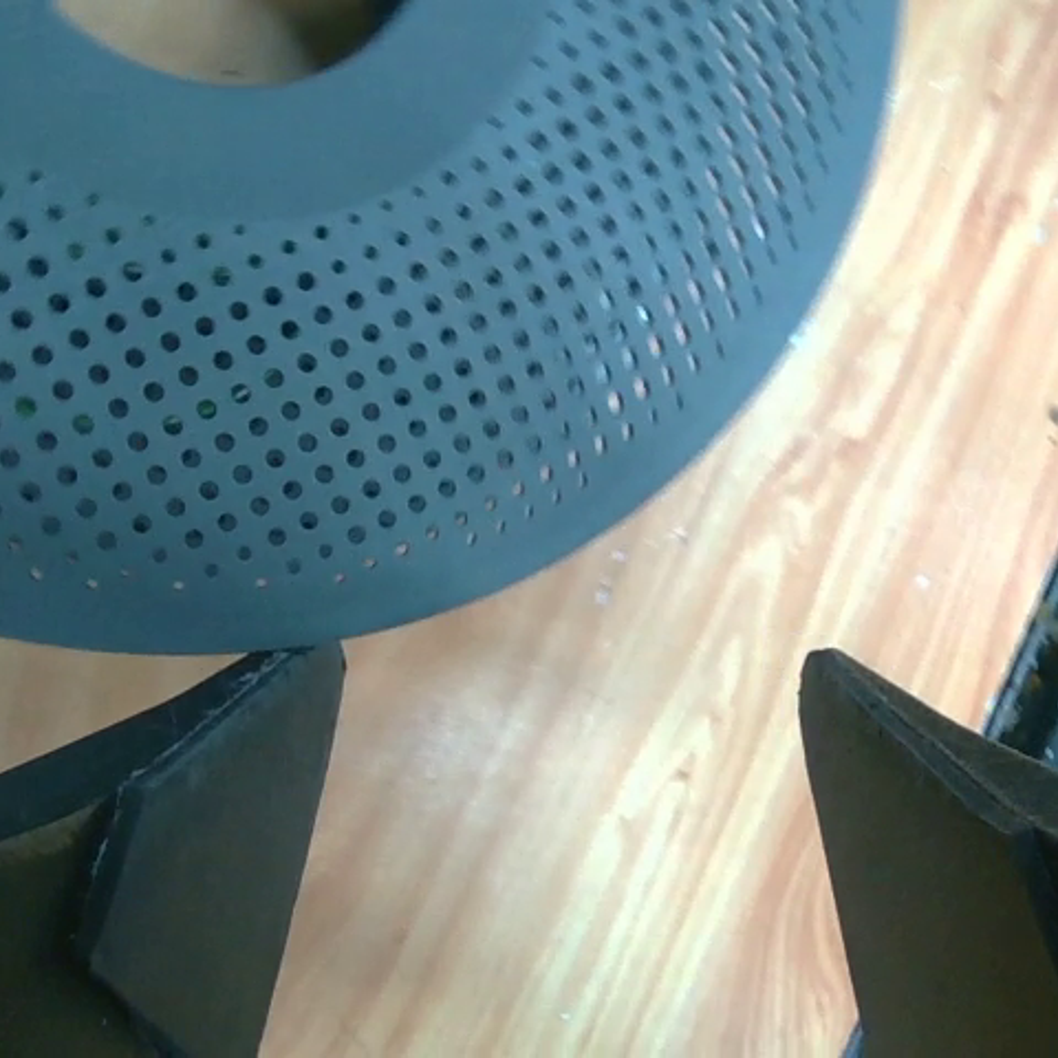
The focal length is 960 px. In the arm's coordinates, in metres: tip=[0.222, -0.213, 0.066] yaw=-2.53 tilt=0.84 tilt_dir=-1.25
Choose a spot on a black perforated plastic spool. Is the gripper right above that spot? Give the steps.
Black perforated plastic spool: pixel (137, 362)
Spot straight below the gripper: (488, 601)
Gap right in the picture ≈ -0.060 m
Gap up in the picture ≈ 0.042 m
Picture right, in the arm's axes = (cos(yaw), sin(yaw)) = (cos(-2.53), sin(-2.53)) = (-0.819, -0.574)
Picture up, in the arm's axes = (-sin(yaw), cos(yaw)) = (0.574, -0.819)
Move = gap right * picture right + gap up * picture up = -0.060 * (-0.819, -0.574) + 0.042 * (0.574, -0.819) = (0.073, 0.000) m
Goal = tip + move = (0.222, -0.213) + (0.073, 0.000) = (0.295, -0.213) m
Distance to move = sqrt(0.073^2 + 0.000^2) = 0.073 m
Lined up (within 0.02 m)? 0.073 >= 0.02, so no
